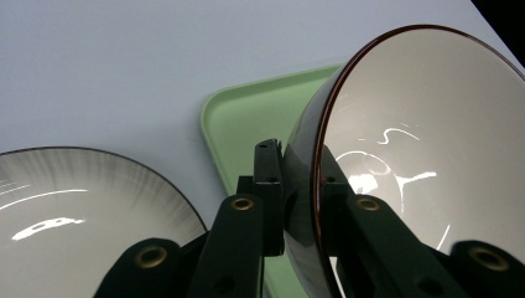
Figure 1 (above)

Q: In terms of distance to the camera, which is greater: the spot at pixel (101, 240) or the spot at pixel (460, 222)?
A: The spot at pixel (101, 240) sits farther back.
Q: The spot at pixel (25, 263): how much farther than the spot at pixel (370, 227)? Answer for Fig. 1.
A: About 14.8 cm.
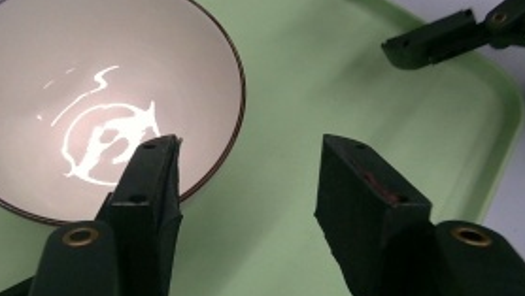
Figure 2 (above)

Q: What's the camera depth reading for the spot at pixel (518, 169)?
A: I'd say 31.9 cm.
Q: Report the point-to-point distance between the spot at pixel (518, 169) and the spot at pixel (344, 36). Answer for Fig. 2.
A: Just about 15.8 cm.
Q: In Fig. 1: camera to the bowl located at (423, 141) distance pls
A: The camera is 18.0 cm from the bowl located at (423, 141).
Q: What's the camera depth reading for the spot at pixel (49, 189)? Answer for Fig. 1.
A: 22.0 cm or so.
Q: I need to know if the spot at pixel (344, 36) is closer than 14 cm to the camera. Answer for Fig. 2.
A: nope
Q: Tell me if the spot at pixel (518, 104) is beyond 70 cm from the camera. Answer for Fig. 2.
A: nope
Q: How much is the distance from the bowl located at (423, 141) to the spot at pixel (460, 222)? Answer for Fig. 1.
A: roughly 5.9 cm
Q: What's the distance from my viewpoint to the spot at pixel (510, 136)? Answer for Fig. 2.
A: Looks like 31.7 cm.
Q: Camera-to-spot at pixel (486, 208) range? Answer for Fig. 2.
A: 28.1 cm from the camera.
